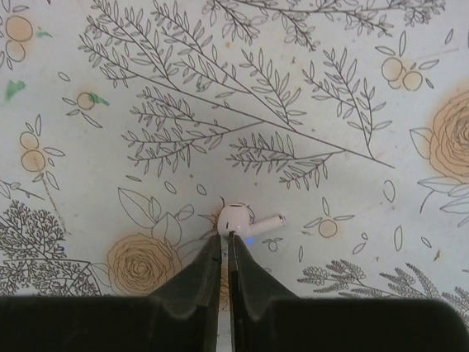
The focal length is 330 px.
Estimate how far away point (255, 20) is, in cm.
14.0
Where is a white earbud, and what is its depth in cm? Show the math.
Pixel: (235, 218)
Opposite edges: (218, 218), (284, 224)
Span in pixels = √((284 − 218)² + (224 − 218)²) = 66 px
Real span ≈ 3.3 cm
Depth = focal length × real span / span in pixels = 330 × 3.3 / 66 = 16.5 cm
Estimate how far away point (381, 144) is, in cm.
14.8
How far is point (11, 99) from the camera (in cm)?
15.6
